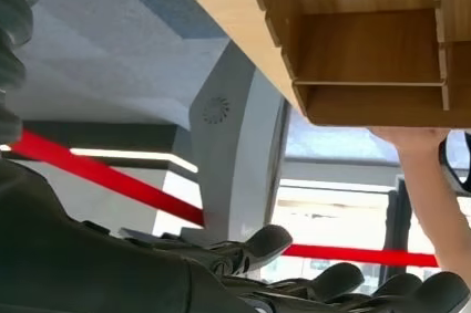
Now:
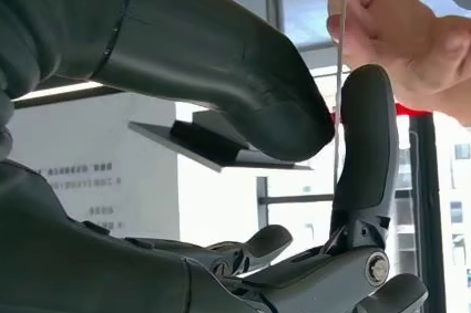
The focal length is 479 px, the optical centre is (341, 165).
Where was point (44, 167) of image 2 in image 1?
hidden
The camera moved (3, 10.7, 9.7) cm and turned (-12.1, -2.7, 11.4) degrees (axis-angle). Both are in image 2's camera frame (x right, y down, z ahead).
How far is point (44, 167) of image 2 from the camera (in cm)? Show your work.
Match in image 1: hidden, so can't triangulate
Estimated depth: about 370.2 cm
